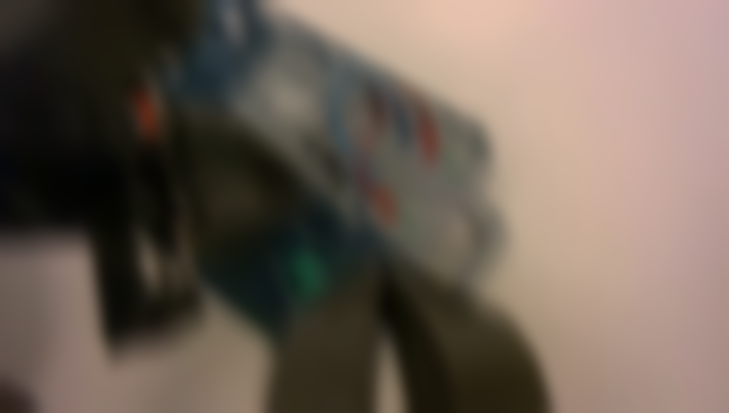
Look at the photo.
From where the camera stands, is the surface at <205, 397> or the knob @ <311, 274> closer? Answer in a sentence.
The knob @ <311, 274> sits closer.

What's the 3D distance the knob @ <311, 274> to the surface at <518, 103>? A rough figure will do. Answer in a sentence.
The distance is about 27 cm.

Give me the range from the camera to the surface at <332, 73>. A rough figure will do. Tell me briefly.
Approximately 30 cm.

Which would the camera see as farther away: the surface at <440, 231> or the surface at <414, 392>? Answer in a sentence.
The surface at <440, 231> is the more distant one.

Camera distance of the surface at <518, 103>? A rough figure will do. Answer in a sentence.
It's 36 cm away.

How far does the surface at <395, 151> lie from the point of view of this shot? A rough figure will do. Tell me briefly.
Maybe 28 cm.

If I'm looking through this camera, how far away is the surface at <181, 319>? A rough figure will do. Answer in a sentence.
It's about 14 cm away.

